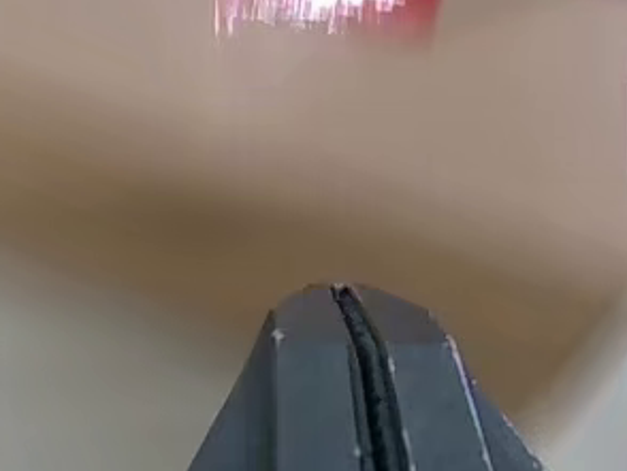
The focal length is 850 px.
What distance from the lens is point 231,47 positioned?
15.0 cm

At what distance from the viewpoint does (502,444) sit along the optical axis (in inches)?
2.60

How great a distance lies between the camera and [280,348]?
0.072m

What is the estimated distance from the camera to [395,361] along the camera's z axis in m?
0.071

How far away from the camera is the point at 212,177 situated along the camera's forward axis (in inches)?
5.30

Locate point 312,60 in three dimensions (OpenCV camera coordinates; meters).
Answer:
(0.000, -0.031, 0.149)

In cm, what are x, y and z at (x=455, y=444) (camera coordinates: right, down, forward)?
(1.1, 1.6, 6.4)

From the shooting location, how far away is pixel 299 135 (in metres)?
0.138

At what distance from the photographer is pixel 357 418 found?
0.066 meters

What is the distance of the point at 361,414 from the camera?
66mm

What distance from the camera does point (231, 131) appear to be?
13.6 cm

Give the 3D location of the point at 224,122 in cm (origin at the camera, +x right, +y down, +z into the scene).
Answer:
(-1.5, -1.8, 13.8)
